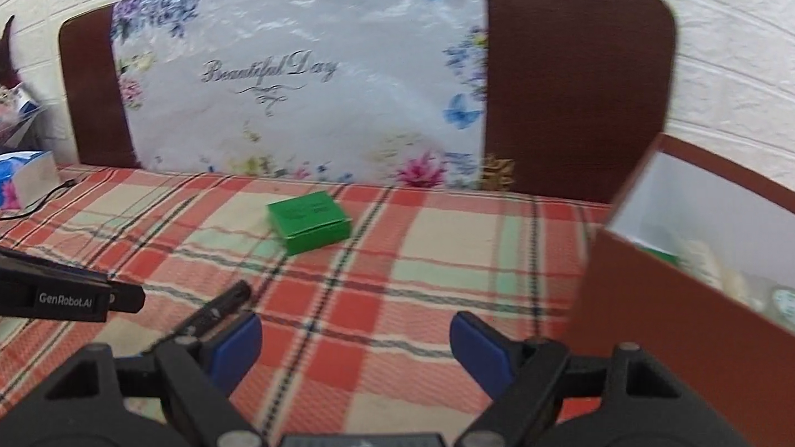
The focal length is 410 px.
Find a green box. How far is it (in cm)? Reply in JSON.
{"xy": [310, 222], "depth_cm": 34.0}
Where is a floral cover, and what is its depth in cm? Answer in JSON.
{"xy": [296, 80], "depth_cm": 42.1}
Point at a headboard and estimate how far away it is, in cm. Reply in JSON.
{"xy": [573, 80], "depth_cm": 34.8}
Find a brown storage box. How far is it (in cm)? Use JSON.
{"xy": [684, 325], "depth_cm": 14.4}
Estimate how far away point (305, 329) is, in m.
0.265
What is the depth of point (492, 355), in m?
0.102
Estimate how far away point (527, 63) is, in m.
0.354
